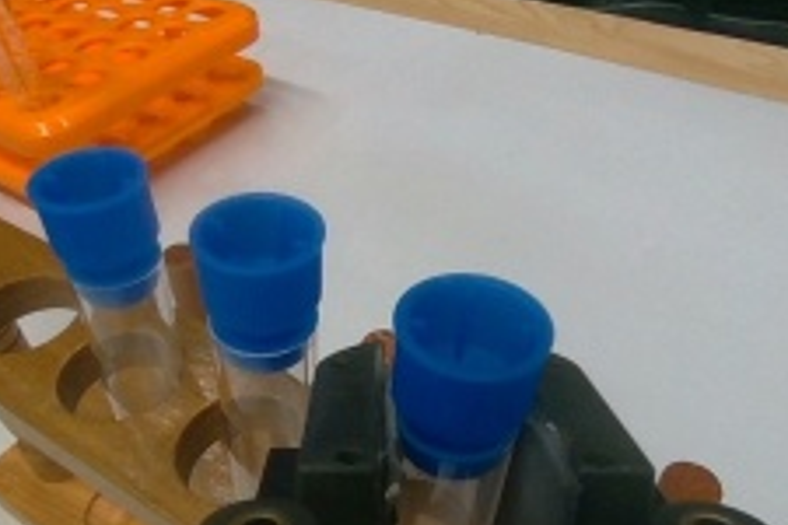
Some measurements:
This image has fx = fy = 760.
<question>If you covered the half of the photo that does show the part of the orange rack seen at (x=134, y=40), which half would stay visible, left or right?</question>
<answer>right</answer>
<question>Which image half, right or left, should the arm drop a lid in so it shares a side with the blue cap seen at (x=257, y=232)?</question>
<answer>left</answer>
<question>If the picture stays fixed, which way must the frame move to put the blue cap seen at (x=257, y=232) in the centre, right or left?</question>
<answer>left</answer>
